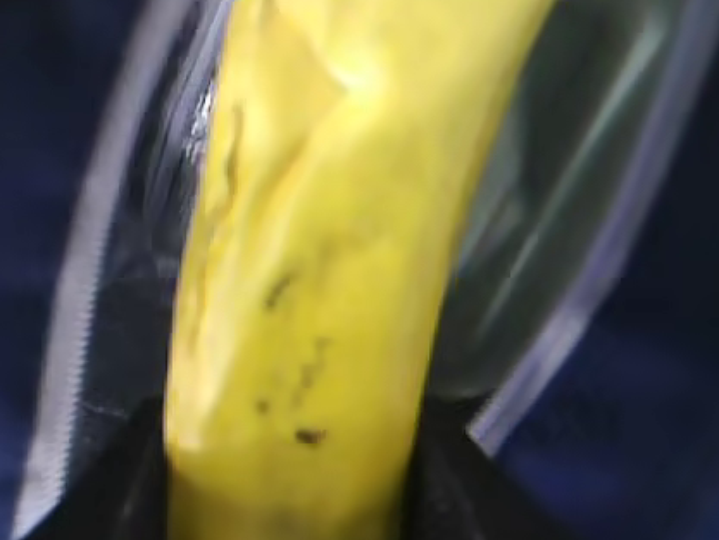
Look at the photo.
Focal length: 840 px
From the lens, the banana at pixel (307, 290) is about 3.5 inches away.
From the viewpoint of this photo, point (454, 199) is 3.6 inches away.
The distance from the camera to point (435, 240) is 3.6 inches.
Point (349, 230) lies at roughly 3.5 inches from the camera.
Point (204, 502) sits 3.8 inches from the camera.
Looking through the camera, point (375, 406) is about 3.7 inches away.
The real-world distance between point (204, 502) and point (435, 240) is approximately 1.6 inches.
